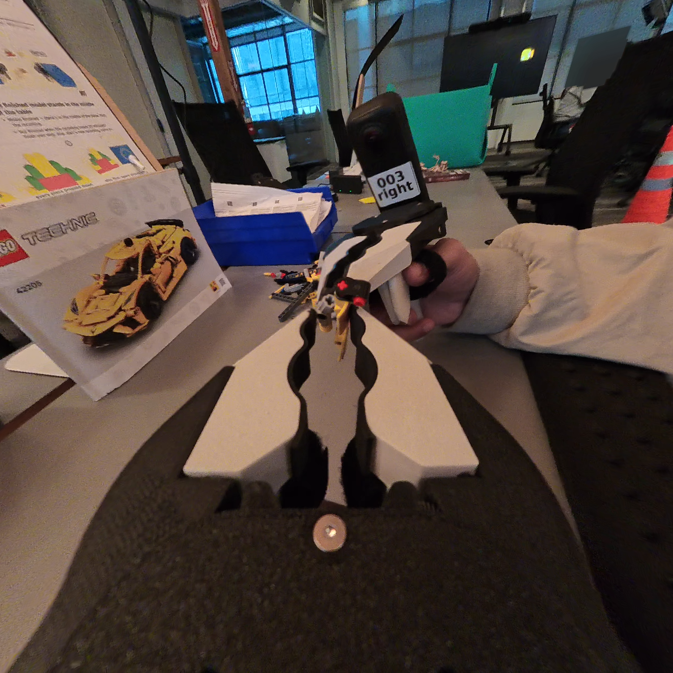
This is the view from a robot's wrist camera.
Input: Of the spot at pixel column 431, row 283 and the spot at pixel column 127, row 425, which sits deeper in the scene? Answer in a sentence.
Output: Between the spot at pixel column 431, row 283 and the spot at pixel column 127, row 425, the more distant from the lens is the spot at pixel column 127, row 425.
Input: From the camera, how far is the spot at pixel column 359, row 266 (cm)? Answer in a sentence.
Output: The camera sees the spot at pixel column 359, row 266 at a depth of 16.1cm.
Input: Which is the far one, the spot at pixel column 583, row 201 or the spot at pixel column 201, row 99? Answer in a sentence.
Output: Between the spot at pixel column 583, row 201 and the spot at pixel column 201, row 99, the one lying at greater depth is the spot at pixel column 201, row 99.
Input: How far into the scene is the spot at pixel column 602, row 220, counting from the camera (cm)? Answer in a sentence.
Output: Measured from the camera, the spot at pixel column 602, row 220 is 249.6cm away.
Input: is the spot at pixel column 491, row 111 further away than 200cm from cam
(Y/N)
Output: Y
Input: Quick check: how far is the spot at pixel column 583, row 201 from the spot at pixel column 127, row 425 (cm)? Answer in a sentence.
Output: The actual distance between the spot at pixel column 583, row 201 and the spot at pixel column 127, row 425 is close to 131.1cm.
